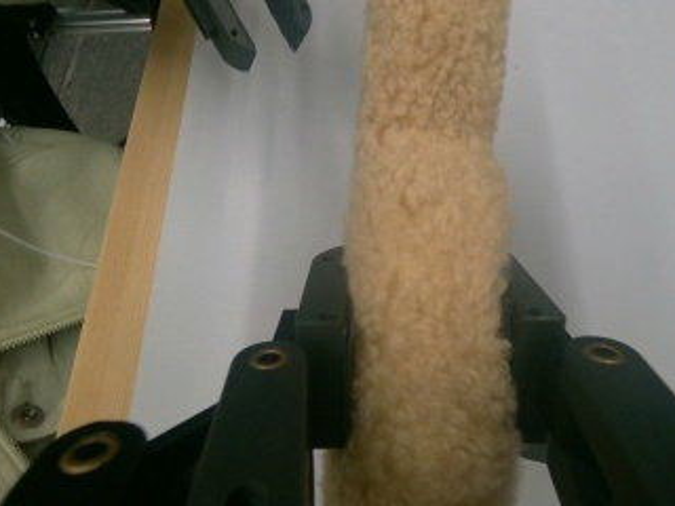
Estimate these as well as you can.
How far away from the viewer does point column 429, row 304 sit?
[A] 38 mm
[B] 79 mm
B

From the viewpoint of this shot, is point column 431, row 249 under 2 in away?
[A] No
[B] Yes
A

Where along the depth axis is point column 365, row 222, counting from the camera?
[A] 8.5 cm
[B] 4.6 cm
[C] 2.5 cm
A

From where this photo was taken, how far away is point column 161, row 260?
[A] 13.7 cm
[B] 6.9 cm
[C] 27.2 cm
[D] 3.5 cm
C

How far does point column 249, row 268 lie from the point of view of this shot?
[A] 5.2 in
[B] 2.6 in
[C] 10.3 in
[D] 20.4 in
C

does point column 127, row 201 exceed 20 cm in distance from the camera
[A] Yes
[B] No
A

